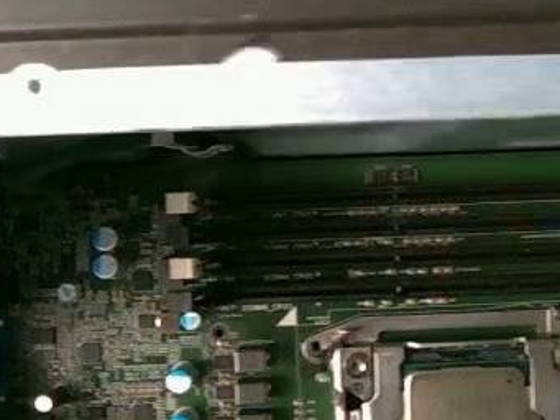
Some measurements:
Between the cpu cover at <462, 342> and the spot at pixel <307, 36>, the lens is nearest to the spot at pixel <307, 36>.
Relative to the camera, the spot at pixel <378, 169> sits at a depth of two hundred sixteen millimetres.
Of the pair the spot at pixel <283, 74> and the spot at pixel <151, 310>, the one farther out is the spot at pixel <151, 310>.
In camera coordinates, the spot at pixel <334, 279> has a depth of two hundred sixteen millimetres.
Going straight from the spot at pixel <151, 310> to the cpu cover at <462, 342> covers one hundred three millimetres.
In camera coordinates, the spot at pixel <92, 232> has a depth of two hundred fifteen millimetres.
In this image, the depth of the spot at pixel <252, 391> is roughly two hundred eleven millimetres.
